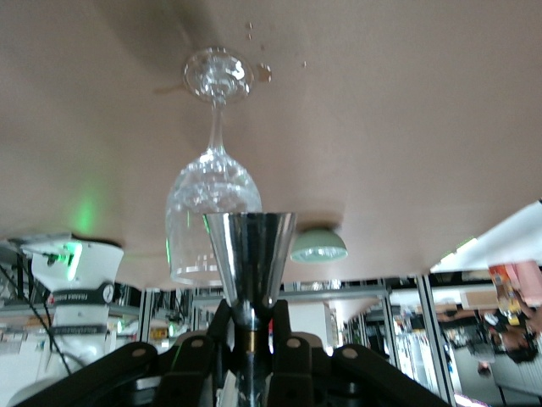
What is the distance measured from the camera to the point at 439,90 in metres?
0.351

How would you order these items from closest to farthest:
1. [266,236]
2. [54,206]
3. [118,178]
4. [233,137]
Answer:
[266,236] → [233,137] → [118,178] → [54,206]

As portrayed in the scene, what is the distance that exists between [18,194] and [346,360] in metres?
0.622

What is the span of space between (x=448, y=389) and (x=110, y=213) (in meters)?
1.265

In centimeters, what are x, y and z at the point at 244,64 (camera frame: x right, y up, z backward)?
(-2.8, 13.4, -30.9)

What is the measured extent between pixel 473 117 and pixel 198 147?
0.347 m

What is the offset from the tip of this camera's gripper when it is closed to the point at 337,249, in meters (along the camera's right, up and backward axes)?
(0.154, -0.034, -0.578)

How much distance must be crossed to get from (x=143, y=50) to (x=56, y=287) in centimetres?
66.8

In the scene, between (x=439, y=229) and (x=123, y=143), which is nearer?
(x=123, y=143)

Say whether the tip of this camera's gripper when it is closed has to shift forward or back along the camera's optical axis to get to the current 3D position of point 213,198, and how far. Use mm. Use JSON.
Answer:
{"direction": "forward", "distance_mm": 81}

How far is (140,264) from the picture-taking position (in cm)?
100.3

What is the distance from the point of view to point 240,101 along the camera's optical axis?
354mm

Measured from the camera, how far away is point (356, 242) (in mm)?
884

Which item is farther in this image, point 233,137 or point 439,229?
point 439,229

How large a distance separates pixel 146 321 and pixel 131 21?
1.357 m

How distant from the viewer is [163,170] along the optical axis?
1.589 feet

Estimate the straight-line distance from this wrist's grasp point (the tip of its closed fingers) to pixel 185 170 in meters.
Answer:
0.144

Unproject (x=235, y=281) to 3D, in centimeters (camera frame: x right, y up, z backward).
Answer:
(-1.5, -2.9, -12.9)

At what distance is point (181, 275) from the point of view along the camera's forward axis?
0.231 meters

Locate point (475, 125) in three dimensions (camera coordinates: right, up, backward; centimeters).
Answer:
(25.6, 10.3, -41.2)

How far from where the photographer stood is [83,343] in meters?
0.700

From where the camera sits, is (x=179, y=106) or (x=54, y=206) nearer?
(x=179, y=106)

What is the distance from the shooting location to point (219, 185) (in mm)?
250

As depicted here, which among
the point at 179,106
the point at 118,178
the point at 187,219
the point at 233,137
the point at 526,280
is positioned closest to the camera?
the point at 187,219

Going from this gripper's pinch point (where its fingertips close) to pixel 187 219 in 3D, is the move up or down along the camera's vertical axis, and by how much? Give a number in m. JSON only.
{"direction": "up", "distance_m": 0.053}

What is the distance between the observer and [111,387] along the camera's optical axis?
0.313 ft

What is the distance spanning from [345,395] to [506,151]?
0.504 metres
